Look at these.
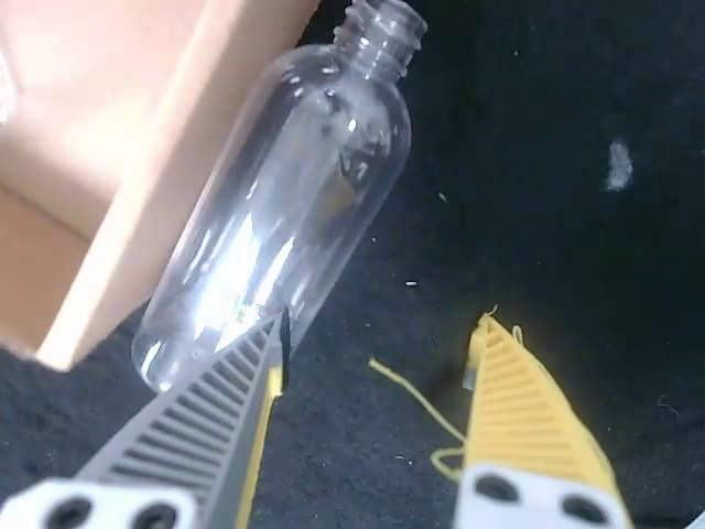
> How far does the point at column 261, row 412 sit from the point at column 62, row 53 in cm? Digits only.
13.1
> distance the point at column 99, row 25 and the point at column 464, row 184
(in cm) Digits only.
12.2
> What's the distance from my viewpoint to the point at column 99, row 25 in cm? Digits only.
15.5
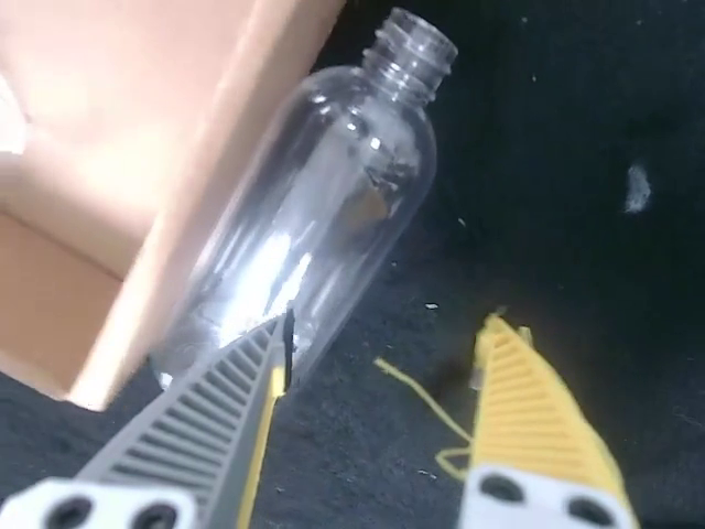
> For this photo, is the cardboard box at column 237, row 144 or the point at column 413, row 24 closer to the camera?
cardboard box at column 237, row 144
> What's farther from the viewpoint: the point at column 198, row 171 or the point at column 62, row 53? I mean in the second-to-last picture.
point at column 62, row 53
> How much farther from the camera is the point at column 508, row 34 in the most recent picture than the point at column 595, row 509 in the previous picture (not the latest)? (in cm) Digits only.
6.4
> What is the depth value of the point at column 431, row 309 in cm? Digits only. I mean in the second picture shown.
16.1
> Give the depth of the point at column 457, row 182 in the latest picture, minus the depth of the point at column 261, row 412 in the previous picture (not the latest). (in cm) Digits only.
4.4
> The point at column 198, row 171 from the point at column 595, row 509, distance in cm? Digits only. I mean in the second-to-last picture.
11.0
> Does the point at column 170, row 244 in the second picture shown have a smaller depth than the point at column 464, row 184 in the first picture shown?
Yes
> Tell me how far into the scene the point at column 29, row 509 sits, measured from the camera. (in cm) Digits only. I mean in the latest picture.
6.8
